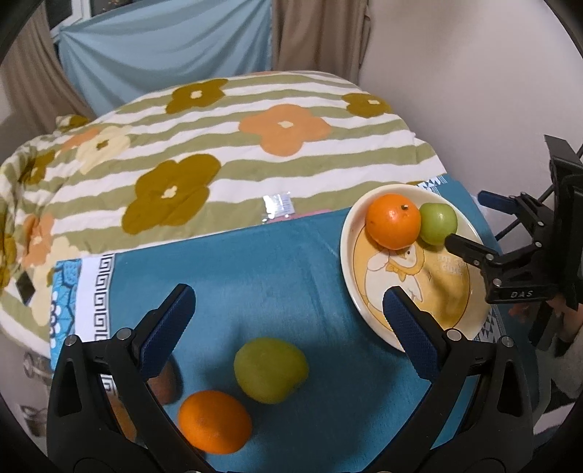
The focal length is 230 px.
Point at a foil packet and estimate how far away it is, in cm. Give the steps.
Pixel: (276, 203)
Edge pixels: (265, 208), (292, 205)
Apparent span = sqrt((292 - 265)^2 + (208 - 205)^2) = 27 px
Actual span: about 6.0 cm
Distance = focal length * actual span / apparent span = 230 * 6.0 / 27 = 51.1 cm
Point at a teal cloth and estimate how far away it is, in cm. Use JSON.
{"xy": [237, 276], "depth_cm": 21.4}
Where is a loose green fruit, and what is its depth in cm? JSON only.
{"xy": [269, 369], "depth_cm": 12.7}
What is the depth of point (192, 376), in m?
0.153
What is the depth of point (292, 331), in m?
0.185
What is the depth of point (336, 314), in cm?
19.6
